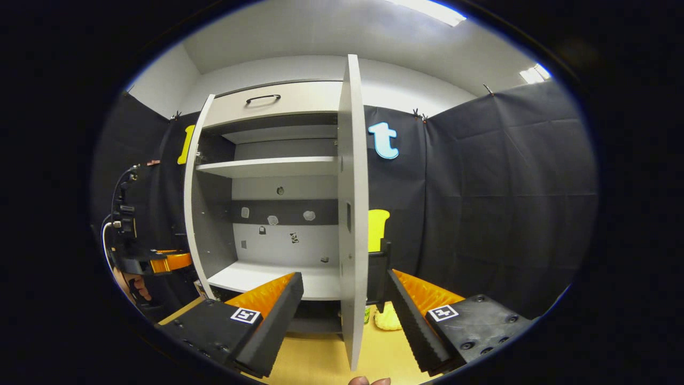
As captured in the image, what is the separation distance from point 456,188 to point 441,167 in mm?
201

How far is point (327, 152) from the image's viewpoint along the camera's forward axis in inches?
29.05

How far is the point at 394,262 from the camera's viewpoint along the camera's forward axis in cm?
105.1

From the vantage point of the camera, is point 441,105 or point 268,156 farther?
point 441,105

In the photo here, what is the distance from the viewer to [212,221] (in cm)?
51.5

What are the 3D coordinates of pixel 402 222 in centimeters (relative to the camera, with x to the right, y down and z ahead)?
(38.7, 18.7, 105.5)

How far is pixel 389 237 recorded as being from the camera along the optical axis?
3.426 ft

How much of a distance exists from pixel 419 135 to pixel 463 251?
0.946 meters

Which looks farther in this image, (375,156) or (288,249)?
(375,156)

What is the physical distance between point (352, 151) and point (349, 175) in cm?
3.8

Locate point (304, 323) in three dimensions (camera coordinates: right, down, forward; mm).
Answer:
(-161, 604, 517)

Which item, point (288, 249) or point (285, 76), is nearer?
point (288, 249)

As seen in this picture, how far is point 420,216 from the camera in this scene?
1.073m

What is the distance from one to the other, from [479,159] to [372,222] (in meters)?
0.769

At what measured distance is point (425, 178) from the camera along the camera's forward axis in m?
1.084

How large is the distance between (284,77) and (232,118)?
1.155 m

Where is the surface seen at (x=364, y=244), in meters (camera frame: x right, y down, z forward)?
(0.024, 0.059, 0.182)

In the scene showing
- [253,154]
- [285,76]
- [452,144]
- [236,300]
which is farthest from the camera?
[285,76]

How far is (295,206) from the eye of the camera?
0.727 metres

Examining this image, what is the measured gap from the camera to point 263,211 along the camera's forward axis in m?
0.707

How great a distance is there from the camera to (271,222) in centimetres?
71.1

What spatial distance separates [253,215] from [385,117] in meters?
1.079

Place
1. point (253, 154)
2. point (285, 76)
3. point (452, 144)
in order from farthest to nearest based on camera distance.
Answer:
point (285, 76)
point (452, 144)
point (253, 154)
